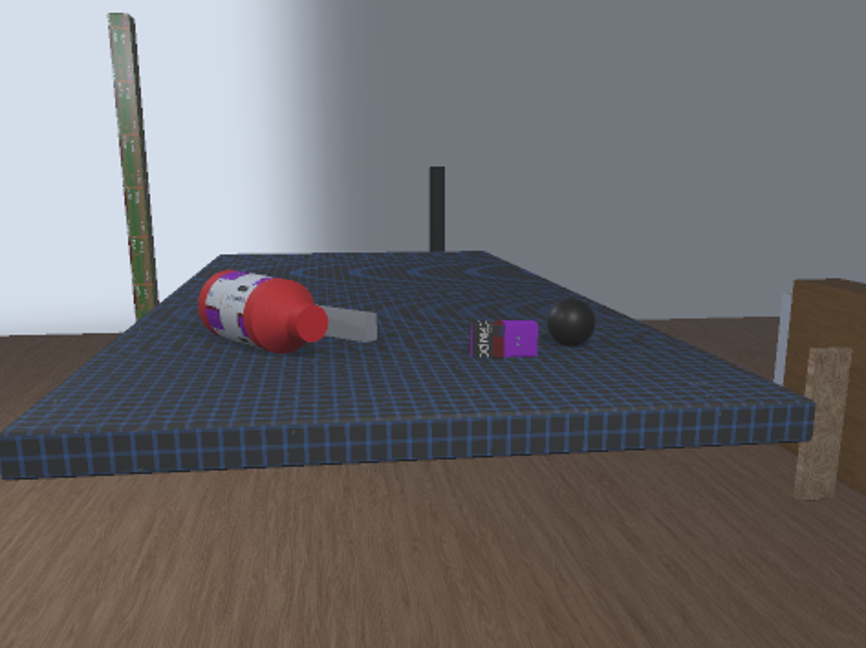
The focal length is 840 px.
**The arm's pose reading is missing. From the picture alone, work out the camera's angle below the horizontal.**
10°.

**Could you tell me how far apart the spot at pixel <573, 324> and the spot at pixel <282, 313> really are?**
244 millimetres.

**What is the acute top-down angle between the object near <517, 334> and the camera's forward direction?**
84°.

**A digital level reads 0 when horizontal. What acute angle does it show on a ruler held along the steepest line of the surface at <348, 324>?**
90°.

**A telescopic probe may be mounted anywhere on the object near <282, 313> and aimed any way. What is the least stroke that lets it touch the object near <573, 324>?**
192 millimetres.

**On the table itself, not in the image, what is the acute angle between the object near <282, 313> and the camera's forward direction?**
41°.

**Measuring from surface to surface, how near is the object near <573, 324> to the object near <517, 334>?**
24 millimetres.

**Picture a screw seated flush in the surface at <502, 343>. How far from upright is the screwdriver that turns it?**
90°.

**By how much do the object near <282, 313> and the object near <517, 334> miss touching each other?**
117 millimetres.

